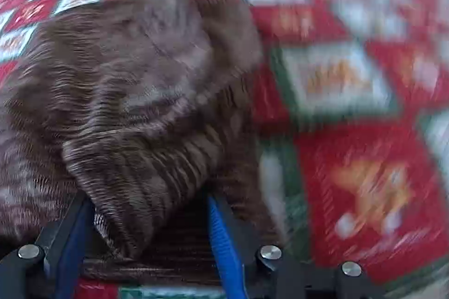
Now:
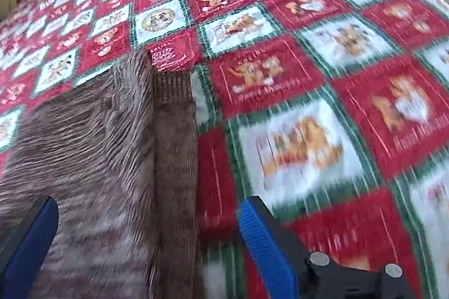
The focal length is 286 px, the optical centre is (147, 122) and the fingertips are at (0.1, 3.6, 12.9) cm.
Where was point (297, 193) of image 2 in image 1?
[337, 107]
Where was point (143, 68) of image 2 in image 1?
out of view
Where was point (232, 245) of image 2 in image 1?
[285, 140]
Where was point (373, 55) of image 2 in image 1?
[393, 29]
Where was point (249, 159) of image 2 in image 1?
[293, 78]
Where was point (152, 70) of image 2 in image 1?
out of view
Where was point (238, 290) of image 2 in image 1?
[294, 180]
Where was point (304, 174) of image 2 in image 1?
[341, 95]
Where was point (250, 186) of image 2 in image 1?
[294, 96]
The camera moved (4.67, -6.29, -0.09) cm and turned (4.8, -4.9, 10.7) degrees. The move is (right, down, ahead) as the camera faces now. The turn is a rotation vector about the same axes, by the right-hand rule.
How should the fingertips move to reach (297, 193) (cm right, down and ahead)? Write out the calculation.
In image 1: (337, 107)
Lens distortion: too large to triangulate
Depth: about 14.6 cm
Right of the camera: about 8.7 cm
Down from the camera: about 4.1 cm
Offset = (right, down, depth) - fingertips = (8.7, 4.1, 14.6) - (0.1, 3.6, 12.9) = (8.6, 0.5, 1.7) cm
Is that point where the fingertips would close? no
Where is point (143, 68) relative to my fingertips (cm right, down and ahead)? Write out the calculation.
In image 1: out of view, so can't triangulate
Depth: about 24.0 cm
Right of the camera = (x - centre x) * depth / focal length = (143 - 147) * 24.0 / 286 = -0.3 cm
Down from the camera = (y - centre y) * depth / focal length = (68 - 122) * 24.0 / 286 = -4.5 cm
Offset = (right, down, depth) - fingertips = (-0.3, -4.5, 24.0) - (0.1, 3.6, 12.9) = (-0.4, -8.1, 11.1) cm
Is that point where the fingertips would close? no
